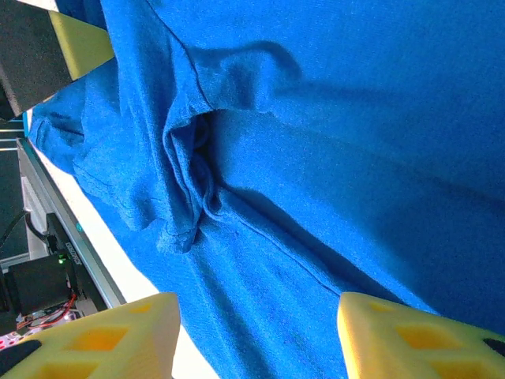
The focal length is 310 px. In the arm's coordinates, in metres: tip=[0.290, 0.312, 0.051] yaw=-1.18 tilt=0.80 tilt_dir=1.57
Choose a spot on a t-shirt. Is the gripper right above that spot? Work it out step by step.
T-shirt: at (316, 158)
Spot straight below the gripper: (322, 270)
Error right in the image ≈ -0.003 m
Error up in the image ≈ 0.042 m
Image right, in the arm's axes = (cos(yaw), sin(yaw)) = (cos(-1.18), sin(-1.18)) = (0.381, -0.925)
Image up, in the arm's axes = (-sin(yaw), cos(yaw)) = (0.925, 0.381)
Move = error right × image right + error up × image up = -0.003 × (0.381, -0.925) + 0.042 × (0.925, 0.381) = (0.038, 0.019) m
New position = tip + move = (0.290, 0.312) + (0.038, 0.019) = (0.328, 0.331) m
Length of the move = √(0.038² + 0.019²) = 0.042 m
Lined up (within 0.02 m)? 0.042 ≥ 0.02, so no
